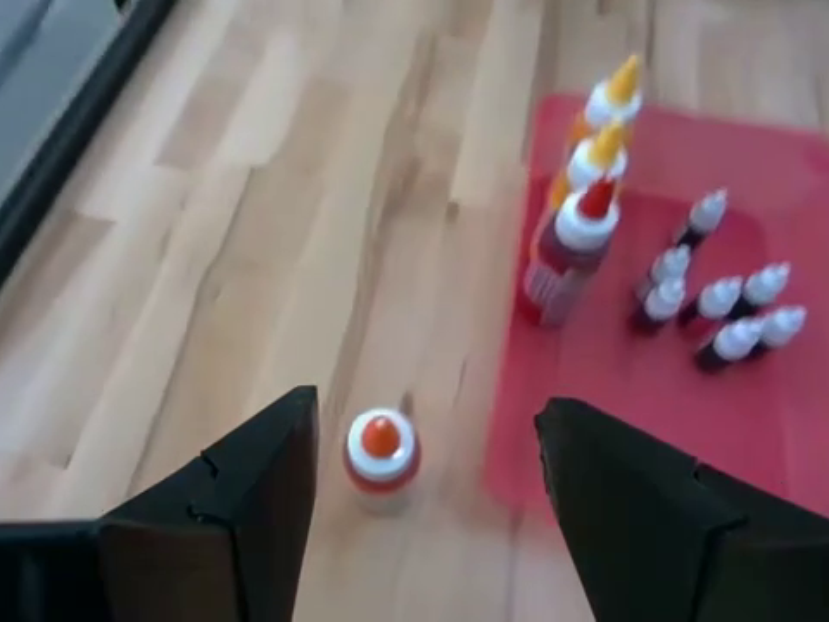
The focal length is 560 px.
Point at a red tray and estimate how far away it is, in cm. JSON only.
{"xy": [784, 420], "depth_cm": 32.8}
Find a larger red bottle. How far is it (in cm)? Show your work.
Location: (570, 244)
Edge pixels: (538, 230), (597, 267)
Span in the image = √((597 - 538)² + (267 - 230)²) = 70 px
Actual span ≈ 3.6 cm
Distance from the camera = focal length × actual span / span in the image = 560 × 3.6 / 70 = 28.8 cm
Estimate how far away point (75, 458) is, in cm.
31.8
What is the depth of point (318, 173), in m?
0.407
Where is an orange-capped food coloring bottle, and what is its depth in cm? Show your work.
Location: (382, 455)
Edge pixels: (344, 460), (420, 460)
Span in the image = 420 - 344 = 76 px
Actual span ≈ 3.4 cm
Distance from the camera = focal length × actual span / span in the image = 560 × 3.4 / 76 = 25.1 cm
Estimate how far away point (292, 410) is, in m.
0.091
